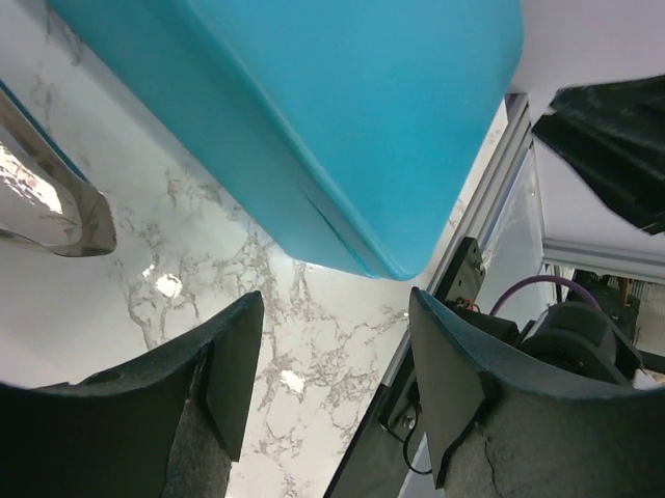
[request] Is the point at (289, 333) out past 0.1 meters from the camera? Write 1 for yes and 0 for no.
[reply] 1
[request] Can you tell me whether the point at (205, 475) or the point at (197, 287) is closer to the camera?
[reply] point at (205, 475)
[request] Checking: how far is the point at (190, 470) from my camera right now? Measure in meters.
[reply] 0.077
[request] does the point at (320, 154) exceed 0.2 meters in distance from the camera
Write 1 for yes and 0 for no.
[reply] 0
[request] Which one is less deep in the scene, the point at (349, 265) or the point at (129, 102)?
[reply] point at (129, 102)
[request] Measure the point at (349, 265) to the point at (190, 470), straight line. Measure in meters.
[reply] 0.118
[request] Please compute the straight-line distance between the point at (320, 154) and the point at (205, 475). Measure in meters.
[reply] 0.094
